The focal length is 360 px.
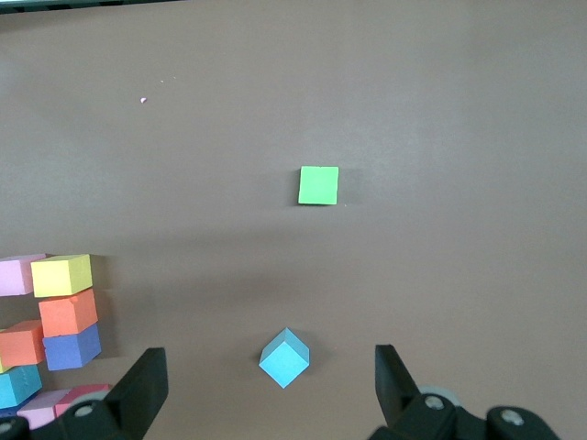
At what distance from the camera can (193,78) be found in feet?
1.98

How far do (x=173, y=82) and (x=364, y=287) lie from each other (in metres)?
0.48

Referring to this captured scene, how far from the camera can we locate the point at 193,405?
0.66 m

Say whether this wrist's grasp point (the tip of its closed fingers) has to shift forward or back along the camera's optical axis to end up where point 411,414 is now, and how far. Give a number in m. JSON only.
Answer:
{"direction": "back", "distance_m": 0.063}

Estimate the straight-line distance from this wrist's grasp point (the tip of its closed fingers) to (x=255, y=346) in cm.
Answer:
51.2

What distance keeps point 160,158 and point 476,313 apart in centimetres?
62.1

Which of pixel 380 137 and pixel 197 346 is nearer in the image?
pixel 380 137

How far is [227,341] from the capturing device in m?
0.64

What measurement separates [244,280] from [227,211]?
126 mm

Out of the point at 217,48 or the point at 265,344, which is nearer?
the point at 217,48

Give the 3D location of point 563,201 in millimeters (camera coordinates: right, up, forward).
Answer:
(459, 35, 602)

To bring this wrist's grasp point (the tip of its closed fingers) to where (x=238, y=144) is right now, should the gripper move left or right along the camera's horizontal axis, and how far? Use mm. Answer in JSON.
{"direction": "left", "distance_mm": 88}

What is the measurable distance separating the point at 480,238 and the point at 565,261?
0.15 m

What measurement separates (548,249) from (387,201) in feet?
0.96

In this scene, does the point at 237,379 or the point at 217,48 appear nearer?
the point at 217,48

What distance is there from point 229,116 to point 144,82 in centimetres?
15.9

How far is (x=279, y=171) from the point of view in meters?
0.61

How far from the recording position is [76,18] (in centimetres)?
59.9

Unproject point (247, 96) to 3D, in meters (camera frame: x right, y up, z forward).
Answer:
(-0.082, 0.212, 0.603)

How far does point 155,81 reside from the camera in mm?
605

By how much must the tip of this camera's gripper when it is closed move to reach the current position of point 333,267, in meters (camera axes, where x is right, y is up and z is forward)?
(0.077, -0.021, 0.462)

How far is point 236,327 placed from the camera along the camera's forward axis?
64.1 cm

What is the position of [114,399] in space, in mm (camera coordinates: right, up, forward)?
(-58, -57, 113)

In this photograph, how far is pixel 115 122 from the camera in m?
0.61

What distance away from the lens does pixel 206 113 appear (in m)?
0.61
